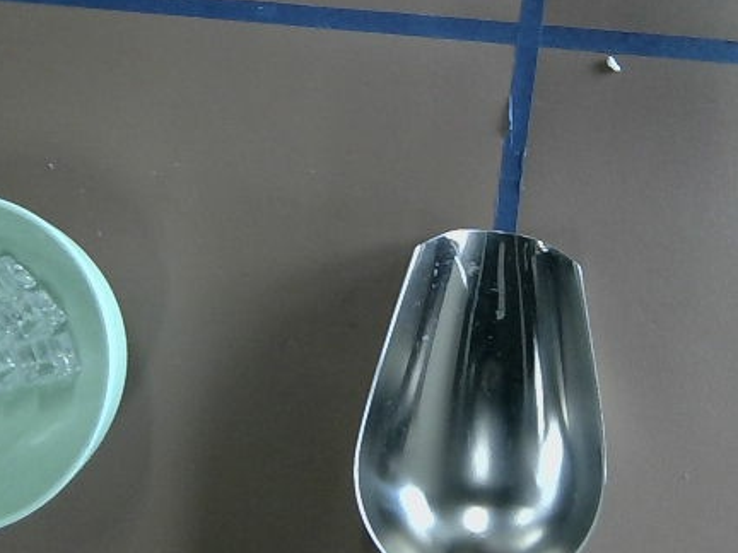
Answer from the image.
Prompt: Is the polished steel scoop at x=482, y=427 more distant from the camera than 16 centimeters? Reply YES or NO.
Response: YES.

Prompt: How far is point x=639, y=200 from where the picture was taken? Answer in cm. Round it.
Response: 34

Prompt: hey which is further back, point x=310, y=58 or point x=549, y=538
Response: point x=310, y=58

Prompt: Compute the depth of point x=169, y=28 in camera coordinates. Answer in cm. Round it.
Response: 37

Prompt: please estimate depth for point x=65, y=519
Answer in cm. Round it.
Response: 37

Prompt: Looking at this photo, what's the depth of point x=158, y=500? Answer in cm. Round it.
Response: 37

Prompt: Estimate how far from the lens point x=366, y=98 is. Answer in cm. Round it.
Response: 36

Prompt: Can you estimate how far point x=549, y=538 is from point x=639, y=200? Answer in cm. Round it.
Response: 15

